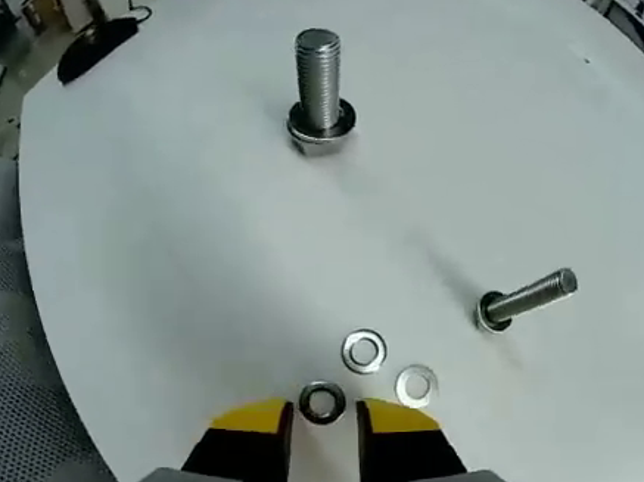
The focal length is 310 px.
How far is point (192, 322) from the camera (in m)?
0.137
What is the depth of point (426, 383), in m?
0.123
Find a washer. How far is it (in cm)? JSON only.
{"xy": [361, 336], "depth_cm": 13.1}
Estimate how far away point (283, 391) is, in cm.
12.6
